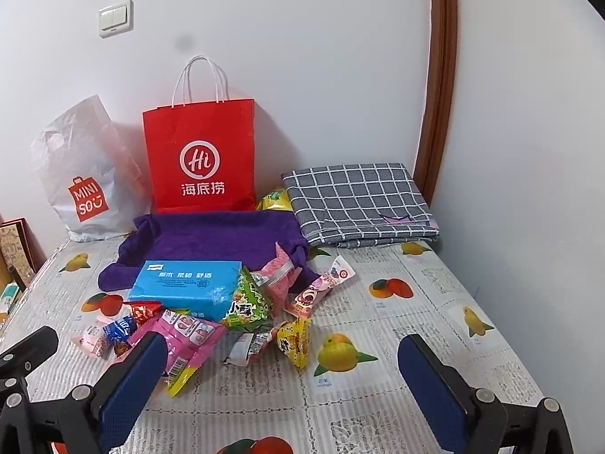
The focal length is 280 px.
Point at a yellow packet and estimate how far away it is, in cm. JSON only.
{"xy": [293, 334], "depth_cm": 30.8}
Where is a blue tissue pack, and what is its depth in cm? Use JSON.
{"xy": [203, 288], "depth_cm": 35.0}
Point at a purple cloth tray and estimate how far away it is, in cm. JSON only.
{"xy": [245, 237], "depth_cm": 56.3}
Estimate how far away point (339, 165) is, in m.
0.65
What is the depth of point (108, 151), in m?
0.46
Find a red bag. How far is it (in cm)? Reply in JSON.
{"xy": [200, 146], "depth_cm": 50.5}
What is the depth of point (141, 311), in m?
0.32
